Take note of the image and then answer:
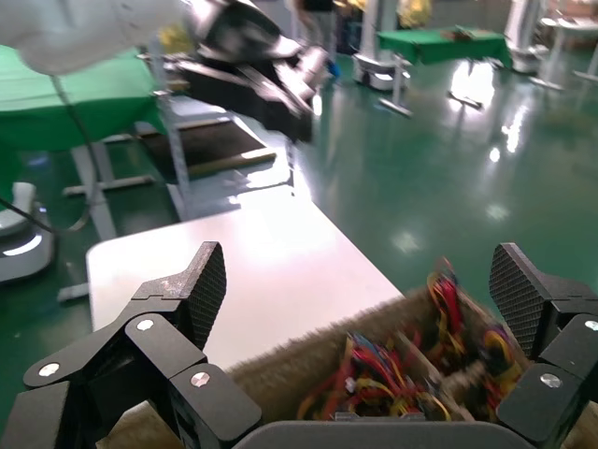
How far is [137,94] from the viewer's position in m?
1.405

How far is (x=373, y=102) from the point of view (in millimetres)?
3965

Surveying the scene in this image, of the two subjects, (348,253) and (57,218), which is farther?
(57,218)

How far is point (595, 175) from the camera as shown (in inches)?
103.03

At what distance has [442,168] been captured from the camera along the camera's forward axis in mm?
2726

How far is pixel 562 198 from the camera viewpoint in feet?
7.830

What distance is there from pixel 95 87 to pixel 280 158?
88.9 cm

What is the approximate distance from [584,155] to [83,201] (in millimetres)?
3444

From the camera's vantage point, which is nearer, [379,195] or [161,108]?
[161,108]

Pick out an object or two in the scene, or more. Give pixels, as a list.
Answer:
- wires (399, 374)

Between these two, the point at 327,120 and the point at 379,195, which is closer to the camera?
the point at 379,195

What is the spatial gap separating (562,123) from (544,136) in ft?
1.269

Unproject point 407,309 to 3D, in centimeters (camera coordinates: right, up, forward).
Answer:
(12.5, -9.7, 45.6)

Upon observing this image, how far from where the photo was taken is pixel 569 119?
11.351 feet

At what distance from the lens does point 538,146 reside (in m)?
2.999

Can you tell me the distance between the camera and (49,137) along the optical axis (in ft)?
4.480

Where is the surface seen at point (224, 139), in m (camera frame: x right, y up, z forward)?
(-0.377, 0.435, 2.137)

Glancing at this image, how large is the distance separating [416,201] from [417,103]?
1880mm
